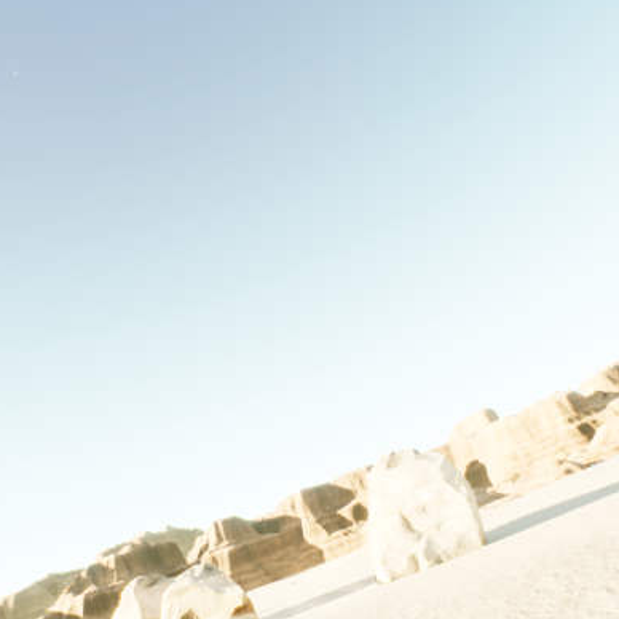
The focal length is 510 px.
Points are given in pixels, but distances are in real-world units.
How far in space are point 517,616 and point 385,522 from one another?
19.6 metres

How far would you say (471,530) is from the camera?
94.9 feet

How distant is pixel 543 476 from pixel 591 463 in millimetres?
8509

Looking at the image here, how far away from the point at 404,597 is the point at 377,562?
1075 centimetres

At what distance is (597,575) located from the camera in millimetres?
12886

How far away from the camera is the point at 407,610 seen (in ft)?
57.2

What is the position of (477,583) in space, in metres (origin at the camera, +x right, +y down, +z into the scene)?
(5.99, 9.96, 17.76)

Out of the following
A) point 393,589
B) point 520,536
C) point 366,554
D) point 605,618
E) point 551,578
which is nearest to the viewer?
point 605,618

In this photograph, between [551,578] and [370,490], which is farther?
[370,490]

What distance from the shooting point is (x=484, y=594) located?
50.8 feet

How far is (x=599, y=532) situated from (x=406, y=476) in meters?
13.8

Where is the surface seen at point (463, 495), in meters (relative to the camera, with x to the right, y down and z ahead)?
(9.15, 11.44, 30.31)

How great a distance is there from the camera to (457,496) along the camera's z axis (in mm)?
30315

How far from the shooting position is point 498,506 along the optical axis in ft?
182

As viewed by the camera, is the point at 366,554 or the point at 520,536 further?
the point at 366,554

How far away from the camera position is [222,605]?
2898 centimetres

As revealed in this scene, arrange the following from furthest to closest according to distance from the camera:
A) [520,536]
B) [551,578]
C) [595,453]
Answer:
1. [595,453]
2. [520,536]
3. [551,578]

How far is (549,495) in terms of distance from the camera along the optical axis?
49.1 metres

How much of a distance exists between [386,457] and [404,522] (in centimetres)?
477

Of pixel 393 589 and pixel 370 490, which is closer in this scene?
pixel 393 589

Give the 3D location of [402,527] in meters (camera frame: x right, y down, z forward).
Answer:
(5.51, 13.29, 29.74)

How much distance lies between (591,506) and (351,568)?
100ft

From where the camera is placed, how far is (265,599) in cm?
5698
